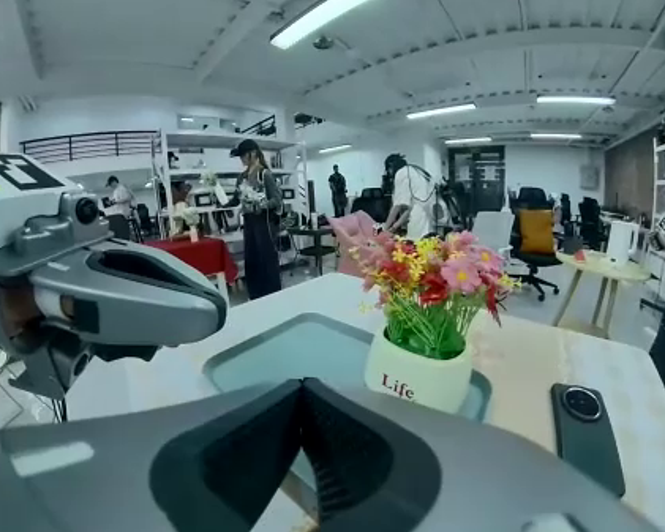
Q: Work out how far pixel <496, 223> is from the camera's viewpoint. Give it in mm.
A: 2306 mm
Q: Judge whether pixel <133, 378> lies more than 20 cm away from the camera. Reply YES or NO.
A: YES
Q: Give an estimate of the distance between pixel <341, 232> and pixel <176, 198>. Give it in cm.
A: 181.6 cm
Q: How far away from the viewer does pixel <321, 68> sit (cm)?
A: 284.5 cm
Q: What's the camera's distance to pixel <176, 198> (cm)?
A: 220.4 cm
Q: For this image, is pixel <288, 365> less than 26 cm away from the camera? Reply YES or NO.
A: NO
